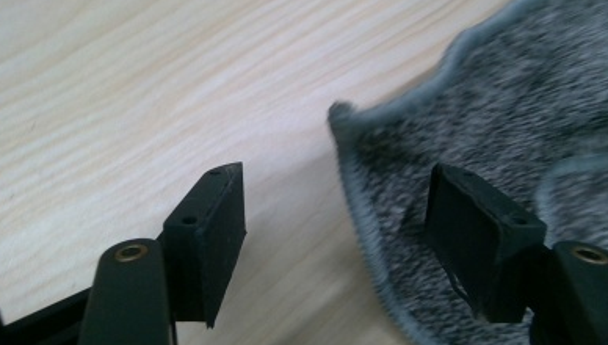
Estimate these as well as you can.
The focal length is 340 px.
Quick one: depth of the spot at (x=580, y=196)?
(A) 0.10 metres
(B) 0.05 metres
A
Quick one: depth of the spot at (x=11, y=198)?
(A) 0.06 metres
(B) 0.03 metres
(C) 0.12 metres
(D) 0.02 metres
C
Quick one: depth of the spot at (x=235, y=38)?
(A) 0.07 metres
(B) 0.15 metres
B
Quick one: depth of the spot at (x=112, y=124)?
(A) 0.13 metres
(B) 0.06 metres
A
